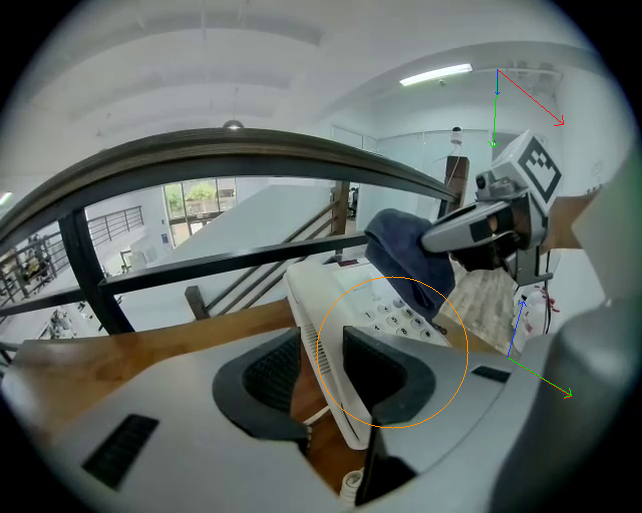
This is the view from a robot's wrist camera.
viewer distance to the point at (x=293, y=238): 2.1 m
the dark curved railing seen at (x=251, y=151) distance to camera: 0.2 m
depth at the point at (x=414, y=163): 3.0 m
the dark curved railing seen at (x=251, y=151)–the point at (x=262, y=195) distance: 1.8 m
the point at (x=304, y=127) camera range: 2.9 m
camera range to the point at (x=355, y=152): 0.3 m
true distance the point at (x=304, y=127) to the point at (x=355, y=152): 3.9 m
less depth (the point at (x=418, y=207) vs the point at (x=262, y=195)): the point at (x=262, y=195)
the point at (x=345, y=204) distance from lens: 2.3 m
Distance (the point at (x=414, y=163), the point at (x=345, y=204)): 2.4 m
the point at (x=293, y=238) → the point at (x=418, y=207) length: 3.0 m
